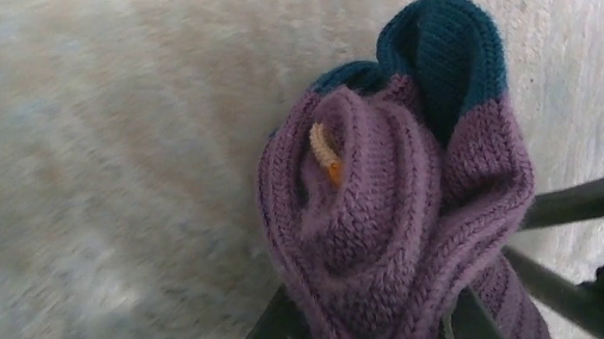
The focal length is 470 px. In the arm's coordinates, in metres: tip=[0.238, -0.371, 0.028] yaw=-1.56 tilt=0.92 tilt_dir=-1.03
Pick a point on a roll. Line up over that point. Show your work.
Roll: pixel (390, 209)
Going straight down, the gripper lands at: (302, 239)
Error right in the picture ≈ -0.016 m, after correcting for the viewing angle (in raw pixels, the point is right of the landing spot)
Error up in the picture ≈ 0.019 m
Picture right, in the arm's axes = (cos(yaw), sin(yaw)) = (cos(-1.56), sin(-1.56)) = (0.011, -1.000)
Picture up, in the arm's axes = (-sin(yaw), cos(yaw)) = (1.000, 0.011)
Move = error right × picture right + error up × picture up = -0.016 × (0.011, -1.000) + 0.019 × (1.000, 0.011) = (0.019, 0.016) m
Goal = tip + move = (0.238, -0.371) + (0.019, 0.016) = (0.257, -0.355) m
Length of the move = √(0.019² + 0.016²) = 0.025 m
Lined up already (within 0.02 m)? 0.025 ≥ 0.02, so no
